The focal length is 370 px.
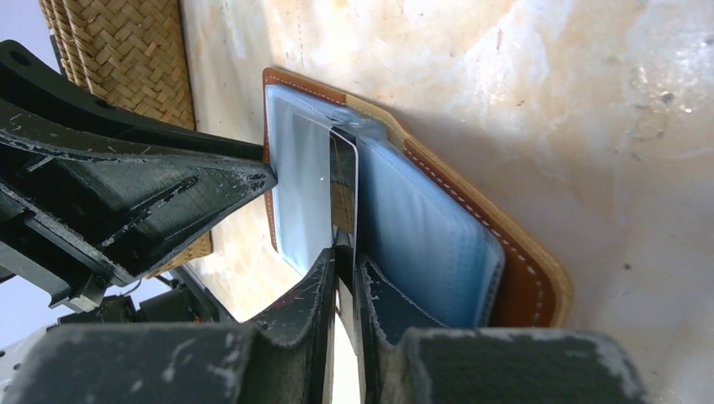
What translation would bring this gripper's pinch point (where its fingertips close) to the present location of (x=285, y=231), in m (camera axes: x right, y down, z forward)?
(-0.033, -0.007, 0.037)

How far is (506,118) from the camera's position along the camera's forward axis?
0.292 ft

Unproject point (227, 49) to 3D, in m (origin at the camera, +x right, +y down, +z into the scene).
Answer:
(-0.072, -0.086, 0.201)

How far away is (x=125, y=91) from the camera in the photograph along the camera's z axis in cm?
23.7

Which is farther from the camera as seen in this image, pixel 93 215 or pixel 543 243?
pixel 93 215

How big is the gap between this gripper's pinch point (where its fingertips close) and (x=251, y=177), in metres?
0.059

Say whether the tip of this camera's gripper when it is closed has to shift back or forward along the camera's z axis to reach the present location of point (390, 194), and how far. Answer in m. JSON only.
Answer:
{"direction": "back", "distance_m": 0.036}

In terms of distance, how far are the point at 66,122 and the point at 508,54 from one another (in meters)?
0.175

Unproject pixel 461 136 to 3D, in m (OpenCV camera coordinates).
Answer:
(0.029, -0.019, 0.100)

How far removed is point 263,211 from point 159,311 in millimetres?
321

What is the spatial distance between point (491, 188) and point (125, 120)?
15.9cm

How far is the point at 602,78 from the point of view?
0.071m

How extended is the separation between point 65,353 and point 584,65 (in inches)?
3.64

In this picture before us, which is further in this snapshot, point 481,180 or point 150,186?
point 150,186

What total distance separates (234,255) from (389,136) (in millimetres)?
232

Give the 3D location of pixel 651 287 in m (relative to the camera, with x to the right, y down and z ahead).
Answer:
(0.062, 0.017, 0.075)

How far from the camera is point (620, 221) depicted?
0.250ft

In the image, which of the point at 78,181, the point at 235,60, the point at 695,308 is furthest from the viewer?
the point at 235,60

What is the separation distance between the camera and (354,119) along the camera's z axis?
126 millimetres

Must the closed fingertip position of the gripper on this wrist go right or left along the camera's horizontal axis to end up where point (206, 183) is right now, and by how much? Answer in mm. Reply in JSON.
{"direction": "left", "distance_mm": 64}

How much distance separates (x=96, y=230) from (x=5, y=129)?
0.164 feet

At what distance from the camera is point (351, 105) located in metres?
0.131

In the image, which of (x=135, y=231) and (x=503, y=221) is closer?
(x=503, y=221)

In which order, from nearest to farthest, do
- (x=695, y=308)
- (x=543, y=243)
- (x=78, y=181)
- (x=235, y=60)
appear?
(x=695, y=308) → (x=543, y=243) → (x=78, y=181) → (x=235, y=60)

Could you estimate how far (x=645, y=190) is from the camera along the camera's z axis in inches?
2.80

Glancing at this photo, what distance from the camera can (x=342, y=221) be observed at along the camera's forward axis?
0.136 meters

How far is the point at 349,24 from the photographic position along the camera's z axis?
0.398 feet
